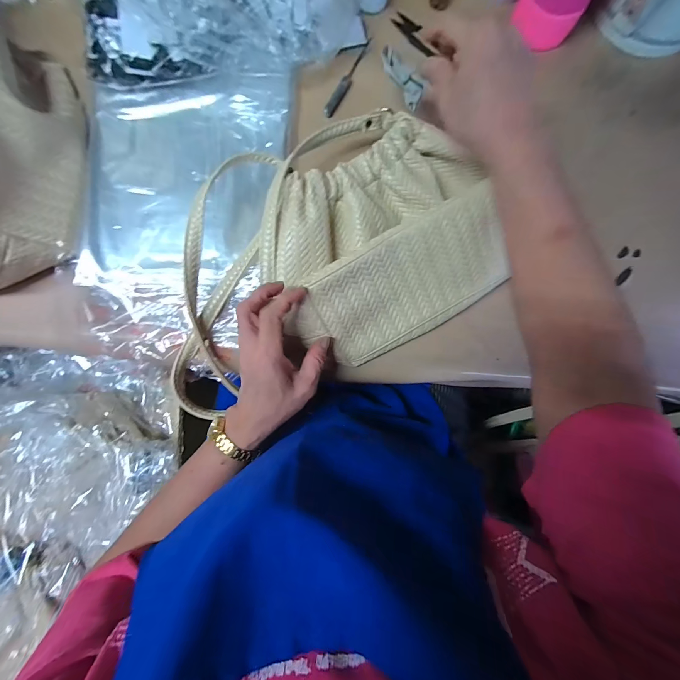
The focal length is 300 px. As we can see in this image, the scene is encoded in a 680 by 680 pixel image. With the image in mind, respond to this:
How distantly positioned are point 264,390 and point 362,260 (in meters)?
0.161

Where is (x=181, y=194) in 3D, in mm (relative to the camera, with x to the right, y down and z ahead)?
(-199, -183, 379)

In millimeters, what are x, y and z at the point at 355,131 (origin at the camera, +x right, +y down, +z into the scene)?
(18, -248, 358)

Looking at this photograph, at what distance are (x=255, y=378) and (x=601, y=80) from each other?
1.900ft

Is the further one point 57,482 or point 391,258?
point 57,482

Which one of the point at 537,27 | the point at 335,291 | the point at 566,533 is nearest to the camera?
the point at 566,533

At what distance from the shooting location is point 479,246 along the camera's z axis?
0.325m

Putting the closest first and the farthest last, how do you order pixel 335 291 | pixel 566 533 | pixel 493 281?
pixel 566 533
pixel 335 291
pixel 493 281

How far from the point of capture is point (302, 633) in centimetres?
16.0

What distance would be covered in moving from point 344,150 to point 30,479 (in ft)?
2.183

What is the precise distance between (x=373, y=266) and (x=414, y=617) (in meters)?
0.272

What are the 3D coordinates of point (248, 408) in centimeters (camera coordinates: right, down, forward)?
(-9.0, 6.7, 29.7)

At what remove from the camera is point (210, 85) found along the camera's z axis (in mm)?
386

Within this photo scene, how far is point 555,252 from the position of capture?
0.806 ft

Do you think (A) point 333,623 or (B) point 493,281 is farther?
(B) point 493,281

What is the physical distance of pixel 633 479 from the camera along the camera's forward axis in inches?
7.06

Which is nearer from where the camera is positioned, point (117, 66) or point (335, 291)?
point (335, 291)

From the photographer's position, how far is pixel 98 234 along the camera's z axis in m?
0.364

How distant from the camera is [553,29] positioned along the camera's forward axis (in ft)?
1.263

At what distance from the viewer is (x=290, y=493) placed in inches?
7.34

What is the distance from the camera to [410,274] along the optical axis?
33.2cm

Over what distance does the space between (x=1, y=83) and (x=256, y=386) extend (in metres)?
0.419

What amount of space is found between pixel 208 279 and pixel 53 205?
19.0 cm
